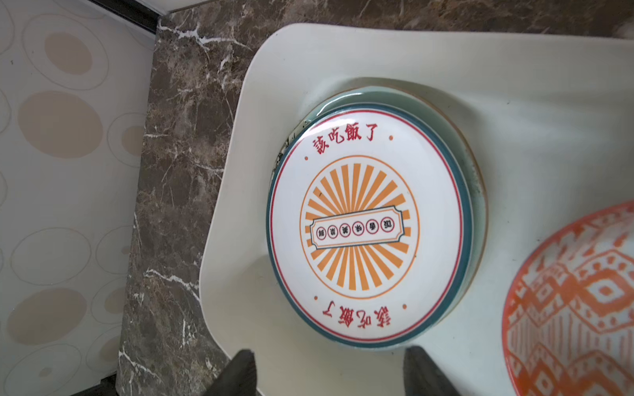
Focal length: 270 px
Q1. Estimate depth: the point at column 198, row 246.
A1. 40.1 cm.

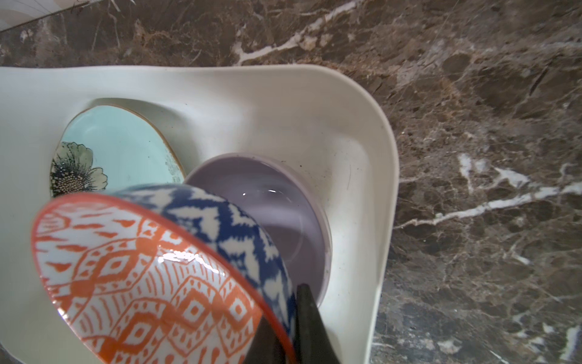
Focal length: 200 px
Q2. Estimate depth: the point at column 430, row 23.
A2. 14.6 cm.

